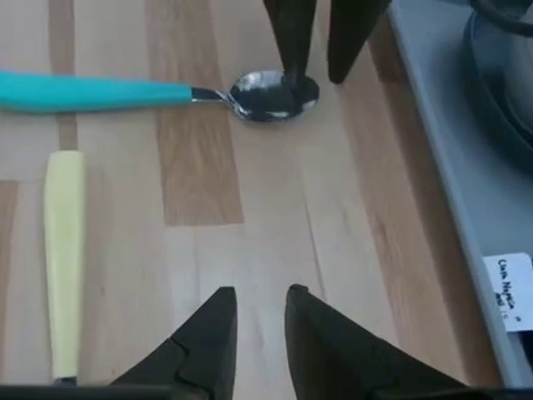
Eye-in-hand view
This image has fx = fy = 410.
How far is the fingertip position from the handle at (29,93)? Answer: about 176 mm
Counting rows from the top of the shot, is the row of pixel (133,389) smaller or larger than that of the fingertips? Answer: larger
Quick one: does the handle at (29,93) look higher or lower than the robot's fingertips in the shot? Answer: higher
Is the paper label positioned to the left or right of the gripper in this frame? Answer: right
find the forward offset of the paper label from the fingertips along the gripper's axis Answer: about 149 mm
